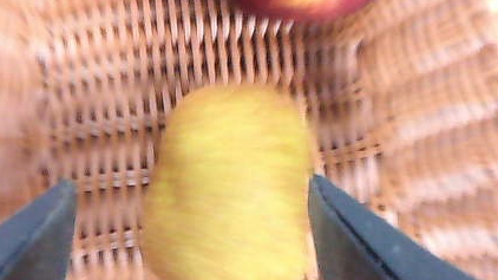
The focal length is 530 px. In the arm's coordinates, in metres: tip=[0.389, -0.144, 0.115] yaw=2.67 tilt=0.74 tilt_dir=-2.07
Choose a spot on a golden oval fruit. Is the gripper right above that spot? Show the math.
Golden oval fruit: at (227, 194)
Going straight down, the gripper lands at: (195, 213)
Gap right in the image ≈ 0.010 m
Gap up in the image ≈ 0.005 m
Image right, in the arm's axes = (cos(yaw), sin(yaw)) = (cos(2.67), sin(2.67)) = (-0.891, 0.454)
Image up, in the arm's axes = (-sin(yaw), cos(yaw)) = (-0.454, -0.891)
Move = gap right × image right + gap up × image up = 0.010 × (-0.891, 0.454) + 0.005 × (-0.454, -0.891) = (-0.011, 0.000) m
New position = tip + move = (0.389, -0.144) + (-0.011, 0.000) = (0.378, -0.144) m
Length of the move = √((-0.011)² + 0.000²) = 0.011 m
Lined up (within 0.02 m)? 0.011 < 0.02, so yes
